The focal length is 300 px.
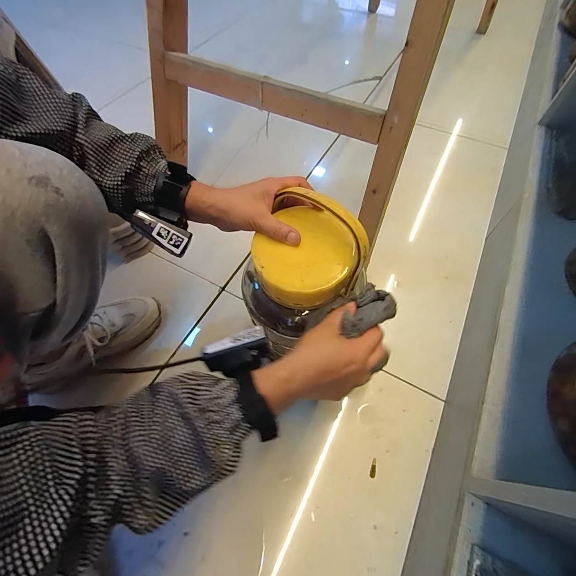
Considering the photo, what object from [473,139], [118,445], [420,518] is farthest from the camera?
[473,139]

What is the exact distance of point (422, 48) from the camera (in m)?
0.35

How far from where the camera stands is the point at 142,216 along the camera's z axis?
1.164ft

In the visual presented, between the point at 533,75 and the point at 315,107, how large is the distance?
1.01 m

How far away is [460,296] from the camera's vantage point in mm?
624

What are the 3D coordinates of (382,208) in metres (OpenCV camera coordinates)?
(0.168, -0.144, 0.512)

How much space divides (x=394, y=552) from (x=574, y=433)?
11.49 inches

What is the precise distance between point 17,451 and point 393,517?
477mm

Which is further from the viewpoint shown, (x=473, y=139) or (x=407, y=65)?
(x=473, y=139)

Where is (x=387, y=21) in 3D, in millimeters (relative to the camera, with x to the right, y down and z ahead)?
(513, -1361, 1403)

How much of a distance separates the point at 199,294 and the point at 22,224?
0.43 meters

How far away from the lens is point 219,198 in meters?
0.35

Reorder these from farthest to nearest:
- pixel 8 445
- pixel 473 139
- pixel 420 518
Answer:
1. pixel 473 139
2. pixel 420 518
3. pixel 8 445

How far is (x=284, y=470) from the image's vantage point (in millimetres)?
497

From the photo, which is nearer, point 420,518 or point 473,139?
point 420,518

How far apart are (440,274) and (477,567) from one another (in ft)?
1.58

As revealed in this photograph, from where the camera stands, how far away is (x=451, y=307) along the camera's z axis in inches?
24.33

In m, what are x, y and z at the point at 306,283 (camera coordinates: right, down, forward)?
(0.022, -0.007, 0.330)

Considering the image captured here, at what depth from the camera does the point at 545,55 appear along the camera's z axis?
932 millimetres

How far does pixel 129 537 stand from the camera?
0.48m

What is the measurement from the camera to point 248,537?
1.539 feet

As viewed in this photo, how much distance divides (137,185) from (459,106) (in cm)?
138.7

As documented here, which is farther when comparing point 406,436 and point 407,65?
point 406,436
